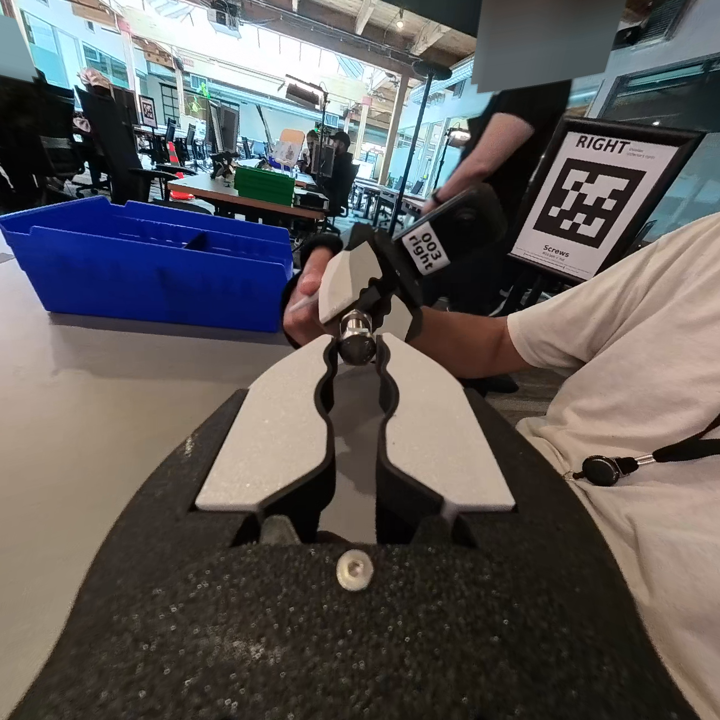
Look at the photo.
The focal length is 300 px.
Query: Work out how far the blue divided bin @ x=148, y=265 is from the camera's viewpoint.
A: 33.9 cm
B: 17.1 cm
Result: A: 33.9 cm
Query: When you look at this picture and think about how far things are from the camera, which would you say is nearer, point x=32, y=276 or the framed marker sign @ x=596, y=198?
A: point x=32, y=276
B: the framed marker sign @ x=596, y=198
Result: A: point x=32, y=276
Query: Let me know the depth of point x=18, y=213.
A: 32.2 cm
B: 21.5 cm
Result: A: 32.2 cm
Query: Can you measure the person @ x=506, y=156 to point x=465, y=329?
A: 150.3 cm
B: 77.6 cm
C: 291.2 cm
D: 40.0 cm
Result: B: 77.6 cm
